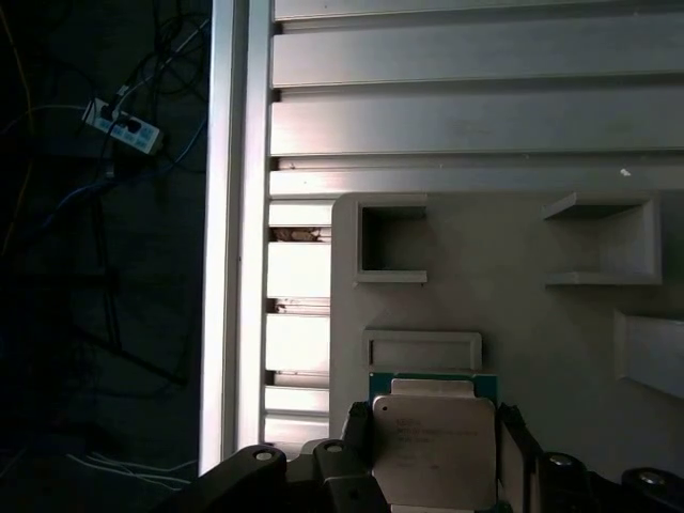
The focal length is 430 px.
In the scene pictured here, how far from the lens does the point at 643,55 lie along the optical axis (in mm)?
215

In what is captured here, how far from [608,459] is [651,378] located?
0.051 meters

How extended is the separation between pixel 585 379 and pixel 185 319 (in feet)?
3.412

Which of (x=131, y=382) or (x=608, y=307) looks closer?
(x=608, y=307)

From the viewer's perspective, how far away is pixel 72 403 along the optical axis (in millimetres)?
1126

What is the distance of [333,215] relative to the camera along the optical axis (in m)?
0.228

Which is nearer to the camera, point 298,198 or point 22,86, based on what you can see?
point 298,198

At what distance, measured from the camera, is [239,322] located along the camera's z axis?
0.238 metres

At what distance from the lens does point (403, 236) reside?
8.72 inches

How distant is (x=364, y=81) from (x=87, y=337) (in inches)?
40.25

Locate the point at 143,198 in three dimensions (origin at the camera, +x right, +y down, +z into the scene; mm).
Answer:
(-525, -177, 1126)

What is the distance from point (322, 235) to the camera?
9.24 inches

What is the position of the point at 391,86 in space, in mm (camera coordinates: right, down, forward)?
(28, -98, 233)

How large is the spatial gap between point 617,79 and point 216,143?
0.217 meters

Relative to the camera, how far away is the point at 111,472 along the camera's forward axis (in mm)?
1105

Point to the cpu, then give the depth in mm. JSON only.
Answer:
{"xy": [434, 442], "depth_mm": 146}

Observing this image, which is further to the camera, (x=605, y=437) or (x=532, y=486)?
(x=605, y=437)

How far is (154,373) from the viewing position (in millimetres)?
1103
